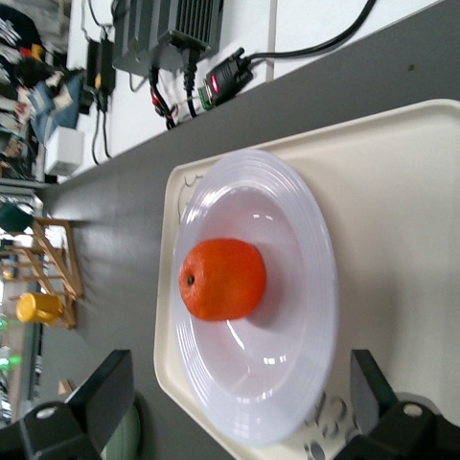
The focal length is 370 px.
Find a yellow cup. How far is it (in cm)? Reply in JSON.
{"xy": [35, 307], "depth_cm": 85.7}
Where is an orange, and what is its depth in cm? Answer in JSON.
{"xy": [222, 277], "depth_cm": 25.4}
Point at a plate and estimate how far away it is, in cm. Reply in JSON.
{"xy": [257, 369], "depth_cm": 30.6}
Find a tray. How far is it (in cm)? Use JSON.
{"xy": [402, 179], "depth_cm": 22.0}
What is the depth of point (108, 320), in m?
0.67
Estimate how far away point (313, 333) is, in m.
0.22
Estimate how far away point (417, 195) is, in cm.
21.2
